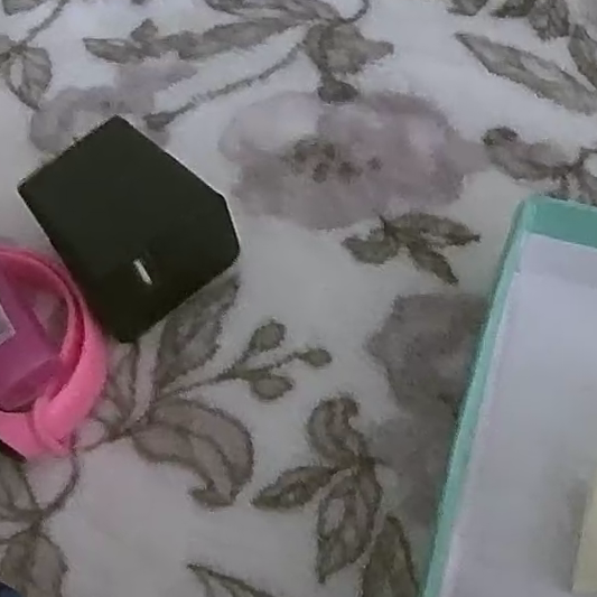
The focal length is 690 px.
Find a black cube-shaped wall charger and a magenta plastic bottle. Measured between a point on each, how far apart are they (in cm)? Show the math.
Black cube-shaped wall charger: at (141, 235), depth: about 16.4 cm
Magenta plastic bottle: at (5, 341), depth: about 15.9 cm
Offset across the image: about 4.3 cm
Depth offset = 16.4 - 15.9 = 0.5 cm
Total distance = sqrt(offset across the image^2 + depth offset^2) = sqrt(4.3^2 + 0.5^2) = 4.3 cm
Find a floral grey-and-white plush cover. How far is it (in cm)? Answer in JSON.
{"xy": [384, 27], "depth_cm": 22.3}
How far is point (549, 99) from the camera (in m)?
0.207
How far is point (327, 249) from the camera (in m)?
0.192
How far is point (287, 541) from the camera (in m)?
0.163
